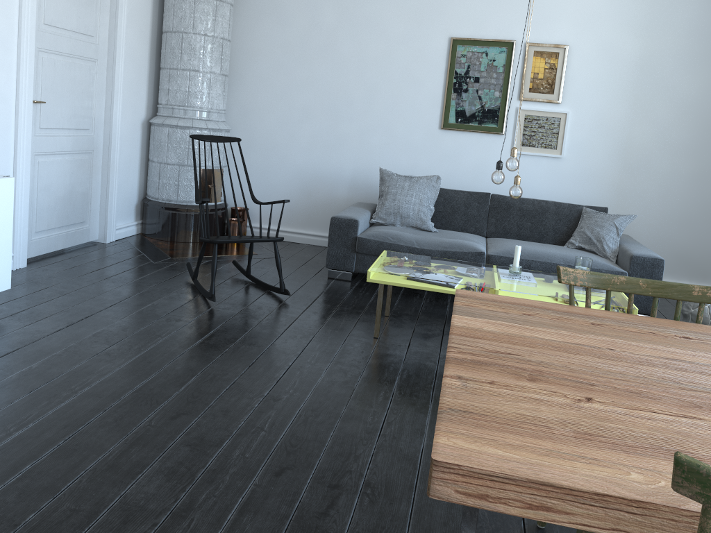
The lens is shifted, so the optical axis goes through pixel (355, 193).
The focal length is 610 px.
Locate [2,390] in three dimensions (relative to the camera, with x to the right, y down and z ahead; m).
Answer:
(-1.41, 0.79, 2.44)

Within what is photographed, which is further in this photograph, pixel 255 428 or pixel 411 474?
pixel 255 428

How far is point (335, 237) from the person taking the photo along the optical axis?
461 centimetres

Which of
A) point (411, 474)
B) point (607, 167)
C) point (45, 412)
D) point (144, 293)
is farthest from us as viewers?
point (607, 167)

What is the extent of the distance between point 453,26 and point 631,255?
2.48m

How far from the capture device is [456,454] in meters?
0.91

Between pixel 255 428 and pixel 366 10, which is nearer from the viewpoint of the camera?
pixel 255 428

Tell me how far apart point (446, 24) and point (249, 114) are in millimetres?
2016

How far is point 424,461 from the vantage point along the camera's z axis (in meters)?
2.22

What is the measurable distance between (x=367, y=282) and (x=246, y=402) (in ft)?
7.17

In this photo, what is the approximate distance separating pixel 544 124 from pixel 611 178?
734mm

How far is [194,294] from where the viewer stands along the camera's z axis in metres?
3.94

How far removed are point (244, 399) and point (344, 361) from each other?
0.65 m

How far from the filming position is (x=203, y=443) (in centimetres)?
219

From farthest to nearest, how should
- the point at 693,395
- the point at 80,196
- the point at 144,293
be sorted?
the point at 80,196, the point at 144,293, the point at 693,395

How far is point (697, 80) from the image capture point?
5.08 m

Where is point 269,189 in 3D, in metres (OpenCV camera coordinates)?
(-0.83, -0.04, 5.90)

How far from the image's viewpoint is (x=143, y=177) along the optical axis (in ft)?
18.3

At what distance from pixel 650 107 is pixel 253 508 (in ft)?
15.2

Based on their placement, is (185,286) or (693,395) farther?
(185,286)

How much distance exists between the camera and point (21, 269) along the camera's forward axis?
4.11 m

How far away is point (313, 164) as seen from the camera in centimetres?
579

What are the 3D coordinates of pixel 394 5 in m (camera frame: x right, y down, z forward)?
(0.35, -1.70, 5.50)
